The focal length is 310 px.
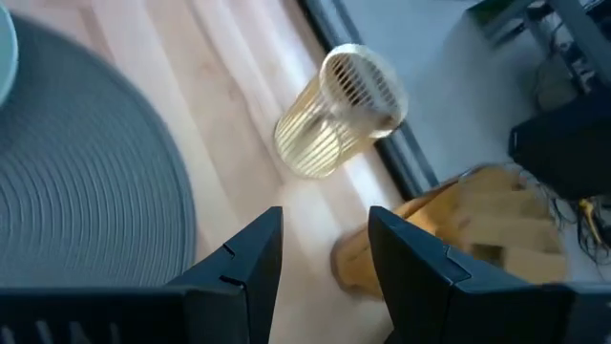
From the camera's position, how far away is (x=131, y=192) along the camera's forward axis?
0.820 ft

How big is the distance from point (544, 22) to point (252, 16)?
3496 millimetres

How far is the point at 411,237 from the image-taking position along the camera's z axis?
0.271 feet

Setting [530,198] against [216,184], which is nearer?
[530,198]

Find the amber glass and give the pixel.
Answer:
(449,229)

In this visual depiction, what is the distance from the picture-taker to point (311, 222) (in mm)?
314

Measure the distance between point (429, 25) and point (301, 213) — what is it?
2.648 m

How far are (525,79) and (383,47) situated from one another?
1.655 m

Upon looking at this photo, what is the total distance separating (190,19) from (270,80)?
10.4 cm

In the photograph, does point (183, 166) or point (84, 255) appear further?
point (183, 166)

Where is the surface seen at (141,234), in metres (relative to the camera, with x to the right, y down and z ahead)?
(-0.125, 0.047, 0.243)

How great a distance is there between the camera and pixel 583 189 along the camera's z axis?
210.4 cm

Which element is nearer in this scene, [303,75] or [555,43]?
[303,75]

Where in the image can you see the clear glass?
(340, 109)

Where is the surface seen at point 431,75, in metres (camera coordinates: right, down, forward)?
(0.898, -0.689, 2.219)

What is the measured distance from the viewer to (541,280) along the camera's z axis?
0.625ft

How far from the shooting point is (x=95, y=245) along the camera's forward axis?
0.748 feet

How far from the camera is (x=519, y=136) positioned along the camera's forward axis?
226.7cm

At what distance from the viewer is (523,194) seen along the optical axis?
8.07 inches
